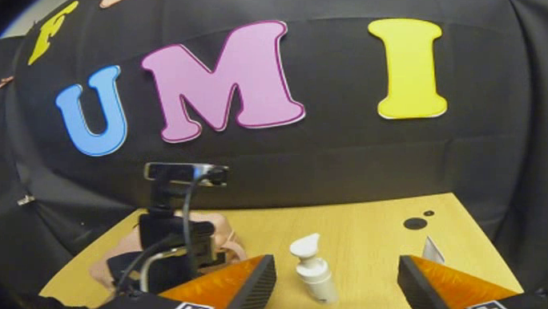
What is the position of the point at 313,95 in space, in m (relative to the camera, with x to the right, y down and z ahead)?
(0.076, -0.140, 0.484)

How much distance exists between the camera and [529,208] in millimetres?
361

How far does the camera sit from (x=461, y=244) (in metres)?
0.33

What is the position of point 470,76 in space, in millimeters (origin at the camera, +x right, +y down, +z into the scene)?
(411, -219, 371)

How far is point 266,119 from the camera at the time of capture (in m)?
0.53

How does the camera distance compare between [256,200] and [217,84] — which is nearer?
[217,84]

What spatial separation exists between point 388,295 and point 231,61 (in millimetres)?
584

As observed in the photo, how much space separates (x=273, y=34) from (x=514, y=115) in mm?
622

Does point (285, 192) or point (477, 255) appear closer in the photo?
point (477, 255)

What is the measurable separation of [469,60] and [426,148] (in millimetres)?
270

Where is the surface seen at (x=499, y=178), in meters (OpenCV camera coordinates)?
(0.619, 0.056, 0.449)

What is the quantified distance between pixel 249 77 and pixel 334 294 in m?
0.49

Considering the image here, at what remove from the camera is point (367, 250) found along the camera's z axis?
41.7cm

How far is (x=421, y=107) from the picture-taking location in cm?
44.1

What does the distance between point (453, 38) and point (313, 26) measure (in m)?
0.30

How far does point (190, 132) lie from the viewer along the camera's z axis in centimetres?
58.6

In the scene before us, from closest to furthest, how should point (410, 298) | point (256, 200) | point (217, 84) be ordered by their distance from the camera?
point (410, 298), point (217, 84), point (256, 200)

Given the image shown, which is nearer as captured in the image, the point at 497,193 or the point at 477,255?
the point at 477,255

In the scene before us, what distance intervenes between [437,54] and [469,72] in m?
0.09

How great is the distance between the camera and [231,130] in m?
0.56

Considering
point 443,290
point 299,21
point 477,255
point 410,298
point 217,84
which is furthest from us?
point 217,84

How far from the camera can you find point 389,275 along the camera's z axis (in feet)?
1.09

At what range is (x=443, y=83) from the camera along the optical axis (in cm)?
40.2
